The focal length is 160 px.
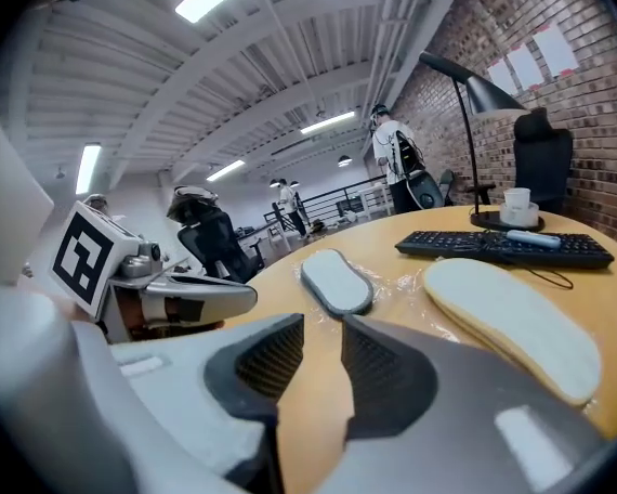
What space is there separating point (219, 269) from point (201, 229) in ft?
1.22

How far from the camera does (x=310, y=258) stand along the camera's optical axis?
0.46 m

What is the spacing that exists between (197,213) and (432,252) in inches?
57.17

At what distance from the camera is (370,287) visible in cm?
26.1

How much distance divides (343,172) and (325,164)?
66.6 centimetres

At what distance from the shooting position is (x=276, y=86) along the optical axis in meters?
2.05

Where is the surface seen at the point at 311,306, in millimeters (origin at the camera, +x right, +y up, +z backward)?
(4, -117, -318)

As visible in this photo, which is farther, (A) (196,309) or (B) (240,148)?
(B) (240,148)

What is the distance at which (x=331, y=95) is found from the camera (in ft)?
8.67

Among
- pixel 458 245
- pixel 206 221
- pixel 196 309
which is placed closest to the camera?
pixel 196 309

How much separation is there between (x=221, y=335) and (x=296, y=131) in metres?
5.12

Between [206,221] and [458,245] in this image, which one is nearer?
[458,245]

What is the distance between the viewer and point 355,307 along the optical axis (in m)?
0.24

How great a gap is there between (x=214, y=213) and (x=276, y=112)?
240.2cm

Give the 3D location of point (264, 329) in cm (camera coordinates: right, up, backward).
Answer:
(-2.3, -4.3, -8.0)

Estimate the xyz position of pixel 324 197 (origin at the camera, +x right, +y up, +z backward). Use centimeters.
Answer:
(47.3, 151.6, -487.0)

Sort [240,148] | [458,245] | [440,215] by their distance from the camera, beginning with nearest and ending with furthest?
1. [458,245]
2. [440,215]
3. [240,148]

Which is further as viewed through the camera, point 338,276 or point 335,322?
point 338,276

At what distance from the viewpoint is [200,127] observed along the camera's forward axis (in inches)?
95.65

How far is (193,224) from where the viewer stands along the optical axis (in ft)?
3.92

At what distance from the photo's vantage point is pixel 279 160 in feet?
16.61

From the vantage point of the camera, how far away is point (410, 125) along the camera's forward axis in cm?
221.3

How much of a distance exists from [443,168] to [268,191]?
5170 millimetres
